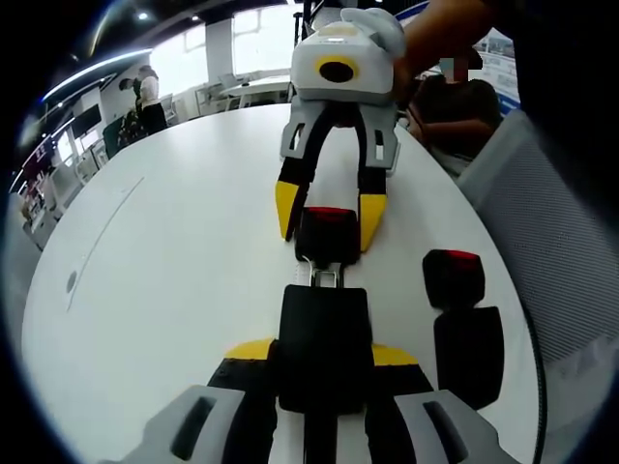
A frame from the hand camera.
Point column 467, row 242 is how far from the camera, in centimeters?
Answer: 18.8 centimeters.
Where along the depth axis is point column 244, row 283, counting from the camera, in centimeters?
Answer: 15.3 centimeters.
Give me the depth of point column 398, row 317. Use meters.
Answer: 0.139 meters.
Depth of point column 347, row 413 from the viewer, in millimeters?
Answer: 83 millimeters.
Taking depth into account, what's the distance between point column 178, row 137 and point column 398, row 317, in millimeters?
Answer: 648 millimeters.
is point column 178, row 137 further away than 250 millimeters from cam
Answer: Yep.
